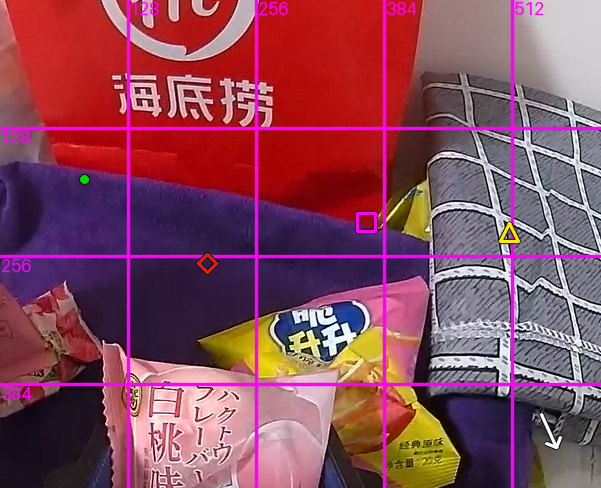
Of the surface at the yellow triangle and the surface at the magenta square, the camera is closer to the surface at the yellow triangle.
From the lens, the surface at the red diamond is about 0.24 m away.
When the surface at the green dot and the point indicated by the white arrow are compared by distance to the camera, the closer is the point indicated by the white arrow.
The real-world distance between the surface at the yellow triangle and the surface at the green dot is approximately 0.25 m.
